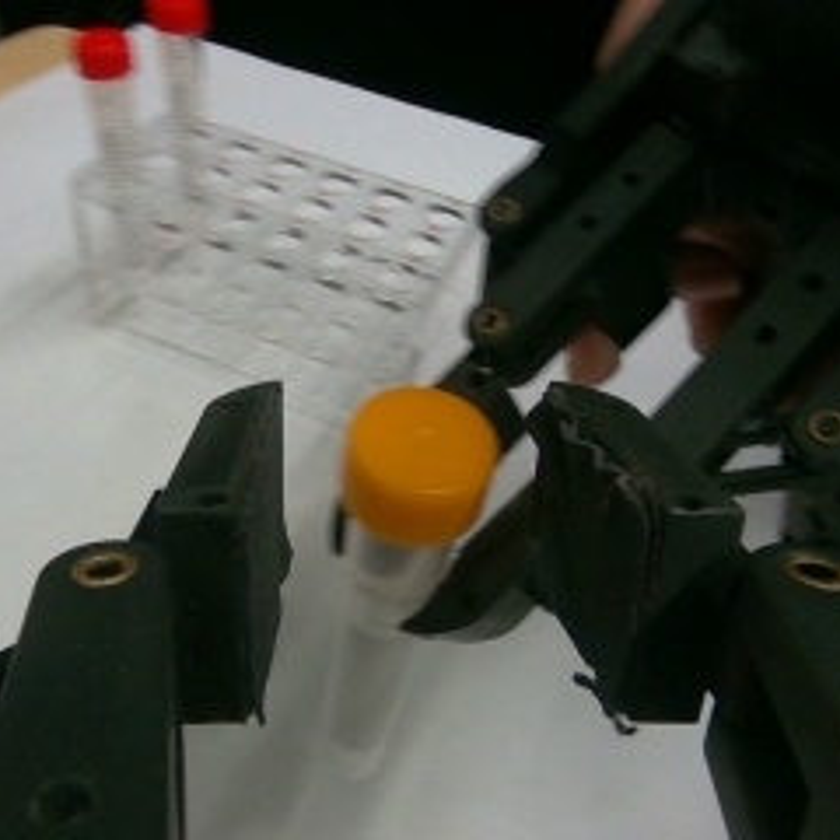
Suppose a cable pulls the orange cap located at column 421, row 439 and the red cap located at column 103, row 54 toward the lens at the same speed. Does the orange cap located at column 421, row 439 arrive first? yes
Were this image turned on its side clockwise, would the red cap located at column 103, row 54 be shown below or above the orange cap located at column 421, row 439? above
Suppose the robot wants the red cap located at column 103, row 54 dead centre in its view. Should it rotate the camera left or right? left
